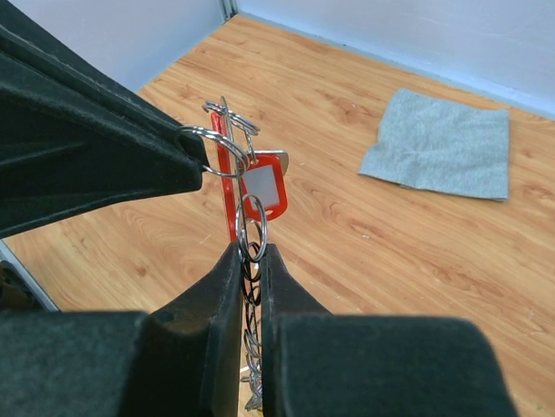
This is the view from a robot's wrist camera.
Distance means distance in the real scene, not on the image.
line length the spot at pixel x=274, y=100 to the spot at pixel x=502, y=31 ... 388 mm.
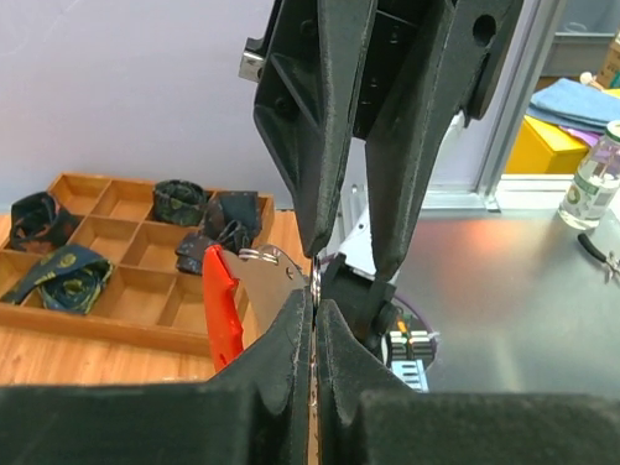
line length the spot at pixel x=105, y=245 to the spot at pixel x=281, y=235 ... 260 mm.
